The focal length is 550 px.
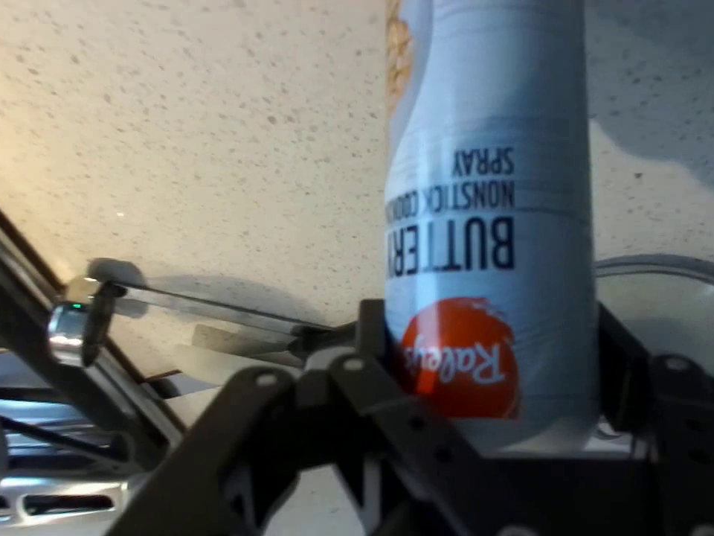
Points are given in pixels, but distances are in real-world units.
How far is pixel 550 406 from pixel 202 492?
0.076 meters

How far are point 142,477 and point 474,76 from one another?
1.570ft

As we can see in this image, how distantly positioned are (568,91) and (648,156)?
5.96 inches

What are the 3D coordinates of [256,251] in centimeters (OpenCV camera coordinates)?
(-6.0, -1.0, 32.7)

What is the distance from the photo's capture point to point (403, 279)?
135mm

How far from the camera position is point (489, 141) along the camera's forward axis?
0.414 ft

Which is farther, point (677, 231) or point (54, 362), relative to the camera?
point (54, 362)

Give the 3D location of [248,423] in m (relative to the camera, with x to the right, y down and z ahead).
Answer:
(-0.020, 0.028, 0.100)

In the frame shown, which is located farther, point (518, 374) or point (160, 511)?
point (518, 374)

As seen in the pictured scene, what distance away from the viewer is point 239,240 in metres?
0.322

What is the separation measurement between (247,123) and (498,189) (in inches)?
6.72

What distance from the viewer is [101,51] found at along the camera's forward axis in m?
0.243

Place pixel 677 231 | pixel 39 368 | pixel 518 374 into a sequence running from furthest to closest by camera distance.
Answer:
pixel 39 368, pixel 677 231, pixel 518 374

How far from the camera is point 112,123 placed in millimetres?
270

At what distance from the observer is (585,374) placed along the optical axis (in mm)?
126

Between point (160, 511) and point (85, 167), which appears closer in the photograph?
point (160, 511)

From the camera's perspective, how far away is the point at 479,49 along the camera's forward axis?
0.130m

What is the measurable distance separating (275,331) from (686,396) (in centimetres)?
29.8

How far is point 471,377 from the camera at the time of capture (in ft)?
0.398

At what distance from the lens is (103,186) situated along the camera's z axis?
30.1 centimetres

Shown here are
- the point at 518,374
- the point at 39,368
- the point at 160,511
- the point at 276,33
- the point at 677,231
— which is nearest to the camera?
the point at 160,511

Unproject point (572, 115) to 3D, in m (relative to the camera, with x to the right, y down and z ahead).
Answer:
(0.053, -0.038, 0.133)

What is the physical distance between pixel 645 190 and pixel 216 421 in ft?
0.818
